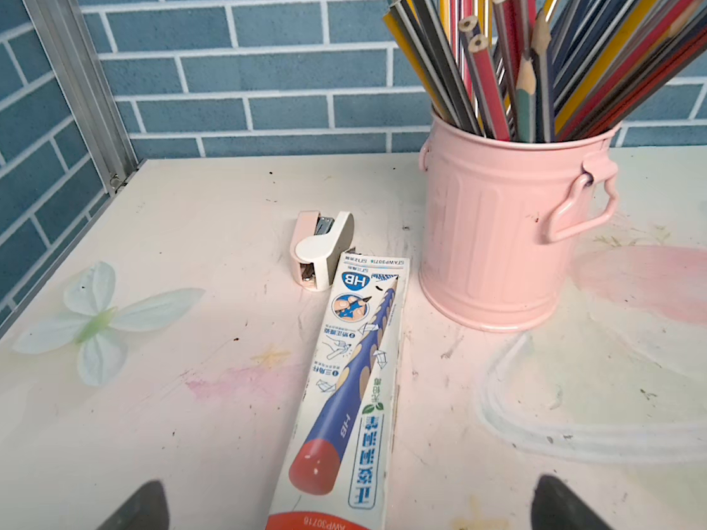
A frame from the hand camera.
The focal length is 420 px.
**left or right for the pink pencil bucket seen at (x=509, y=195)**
right

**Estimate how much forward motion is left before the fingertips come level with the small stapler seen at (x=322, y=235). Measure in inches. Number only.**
7.8

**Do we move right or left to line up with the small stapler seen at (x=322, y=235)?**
left

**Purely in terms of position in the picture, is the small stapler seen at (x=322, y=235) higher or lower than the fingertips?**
higher

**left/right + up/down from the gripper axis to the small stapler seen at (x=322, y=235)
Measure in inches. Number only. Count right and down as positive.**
[-0.7, 1.5]

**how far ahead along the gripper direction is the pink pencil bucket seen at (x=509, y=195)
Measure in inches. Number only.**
4.9

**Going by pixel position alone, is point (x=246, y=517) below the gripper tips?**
yes

